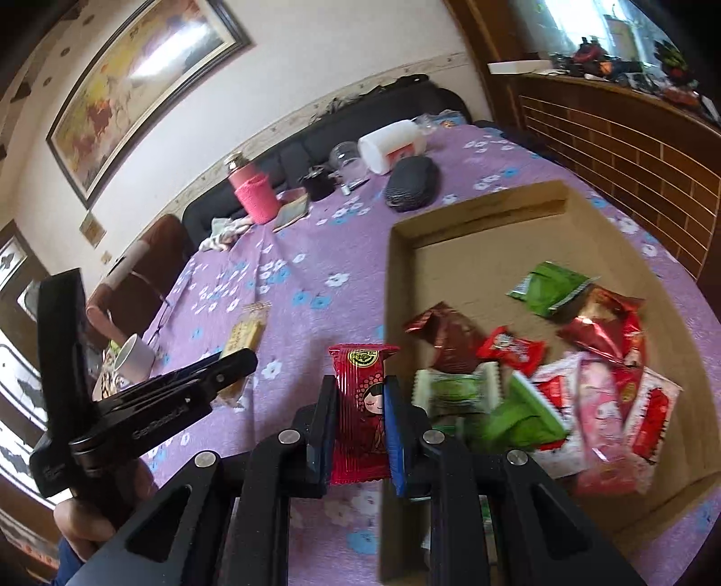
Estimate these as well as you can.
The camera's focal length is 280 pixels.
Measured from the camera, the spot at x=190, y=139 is one thousand three hundred twenty-eight millimetres away.
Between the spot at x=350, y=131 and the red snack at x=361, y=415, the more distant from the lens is the spot at x=350, y=131.
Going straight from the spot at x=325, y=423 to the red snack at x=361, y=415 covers twenty-seven millimetres.
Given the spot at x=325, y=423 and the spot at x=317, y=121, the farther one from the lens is the spot at x=317, y=121.
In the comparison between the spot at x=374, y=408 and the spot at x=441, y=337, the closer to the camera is the spot at x=374, y=408.
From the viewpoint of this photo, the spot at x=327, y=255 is three hundred sixty-seven millimetres away.
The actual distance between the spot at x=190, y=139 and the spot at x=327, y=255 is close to one thousand seven hundred seventy-eight millimetres.
